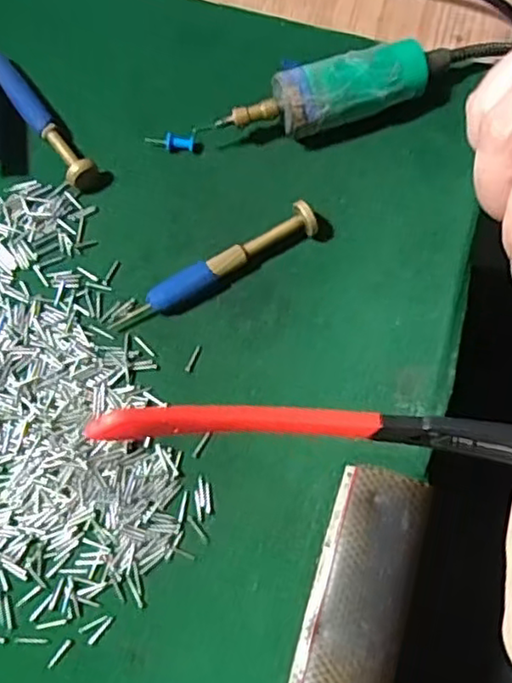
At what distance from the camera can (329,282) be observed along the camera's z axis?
0.935 ft

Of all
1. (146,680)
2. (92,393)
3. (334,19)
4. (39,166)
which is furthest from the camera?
(334,19)

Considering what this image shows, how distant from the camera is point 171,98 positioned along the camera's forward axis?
0.31 metres

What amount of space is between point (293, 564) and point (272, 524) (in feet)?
0.05

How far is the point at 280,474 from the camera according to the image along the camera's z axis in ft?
0.86

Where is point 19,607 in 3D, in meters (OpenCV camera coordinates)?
(-0.089, 0.100, 0.247)

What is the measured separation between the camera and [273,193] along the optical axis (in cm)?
29.7

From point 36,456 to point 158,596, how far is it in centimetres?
7.2

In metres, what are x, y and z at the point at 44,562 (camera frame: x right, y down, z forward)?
(-0.081, 0.085, 0.252)

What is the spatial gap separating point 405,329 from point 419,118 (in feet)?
0.34

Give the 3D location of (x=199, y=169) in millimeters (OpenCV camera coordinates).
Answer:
(-26, -80, 303)

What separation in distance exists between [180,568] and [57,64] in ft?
0.80

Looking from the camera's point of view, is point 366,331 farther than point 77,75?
No

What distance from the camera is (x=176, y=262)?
0.29 meters

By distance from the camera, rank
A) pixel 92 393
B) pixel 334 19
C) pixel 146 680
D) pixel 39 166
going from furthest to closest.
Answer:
pixel 334 19, pixel 39 166, pixel 92 393, pixel 146 680

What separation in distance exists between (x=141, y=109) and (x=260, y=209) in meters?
0.08

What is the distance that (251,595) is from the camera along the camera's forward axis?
248mm

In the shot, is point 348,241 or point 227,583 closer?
point 227,583

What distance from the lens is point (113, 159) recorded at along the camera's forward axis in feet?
0.99

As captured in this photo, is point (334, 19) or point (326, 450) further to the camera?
point (334, 19)

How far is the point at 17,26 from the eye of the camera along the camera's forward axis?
326 mm

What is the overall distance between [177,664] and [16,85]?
0.857ft

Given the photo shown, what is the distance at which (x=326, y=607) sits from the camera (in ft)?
0.79
